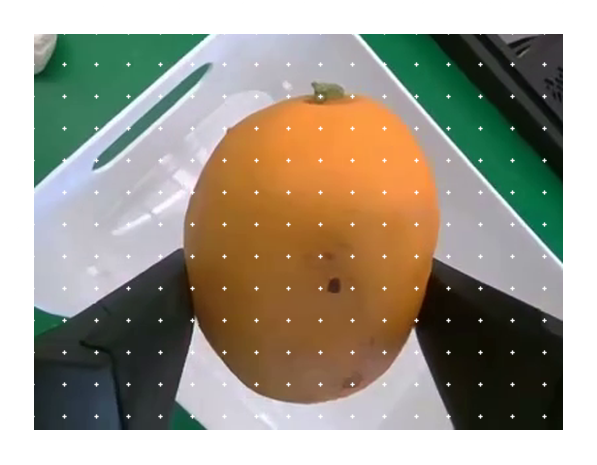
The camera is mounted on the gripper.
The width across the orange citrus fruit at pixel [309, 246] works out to 2.1 in.
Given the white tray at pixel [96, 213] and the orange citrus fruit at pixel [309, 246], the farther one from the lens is the white tray.
